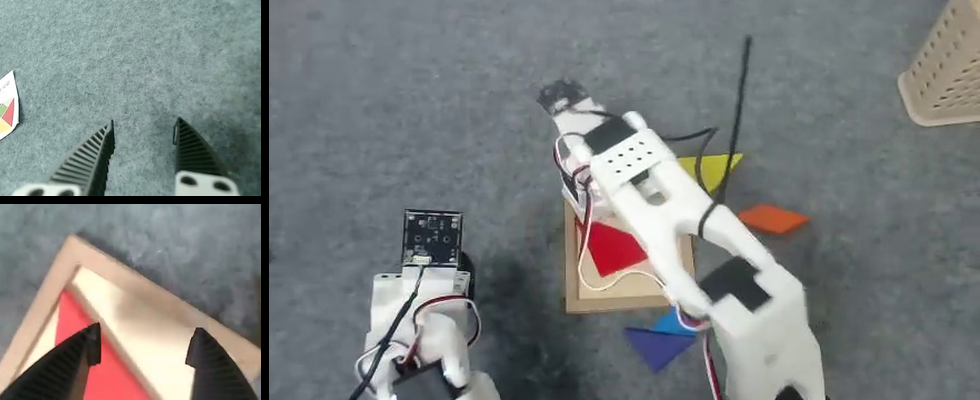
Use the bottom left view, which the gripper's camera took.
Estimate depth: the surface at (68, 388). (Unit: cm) 9
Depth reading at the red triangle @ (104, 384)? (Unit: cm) 15
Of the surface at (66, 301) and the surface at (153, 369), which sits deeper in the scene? surface at (153, 369)
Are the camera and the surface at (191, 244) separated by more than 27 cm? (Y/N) N
